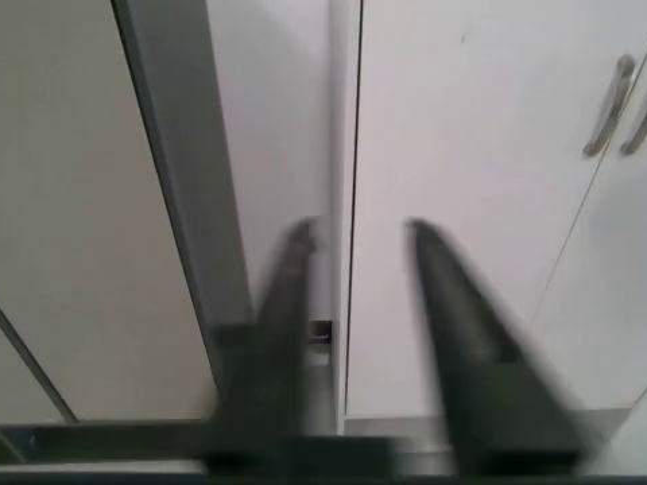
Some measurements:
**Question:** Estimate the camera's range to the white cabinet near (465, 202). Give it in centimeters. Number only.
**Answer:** 34.4

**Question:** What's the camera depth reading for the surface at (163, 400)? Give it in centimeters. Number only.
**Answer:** 49.3

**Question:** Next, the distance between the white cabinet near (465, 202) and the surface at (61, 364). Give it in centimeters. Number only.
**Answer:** 42.3

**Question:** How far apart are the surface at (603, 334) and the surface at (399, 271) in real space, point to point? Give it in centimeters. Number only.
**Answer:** 25.0

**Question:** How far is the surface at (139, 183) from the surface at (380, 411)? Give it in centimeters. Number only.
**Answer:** 38.0

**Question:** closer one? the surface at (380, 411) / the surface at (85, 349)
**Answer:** surface at (85, 349)

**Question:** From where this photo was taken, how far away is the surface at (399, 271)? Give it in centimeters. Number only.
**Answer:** 38.8

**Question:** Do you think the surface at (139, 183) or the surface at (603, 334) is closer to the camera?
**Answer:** surface at (139, 183)

